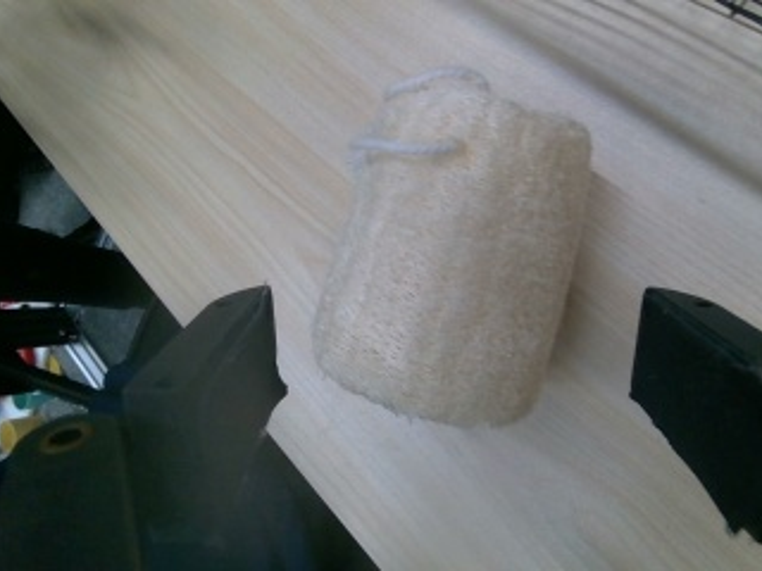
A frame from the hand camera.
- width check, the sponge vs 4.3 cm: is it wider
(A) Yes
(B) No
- A
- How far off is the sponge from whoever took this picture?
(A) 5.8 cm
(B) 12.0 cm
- B
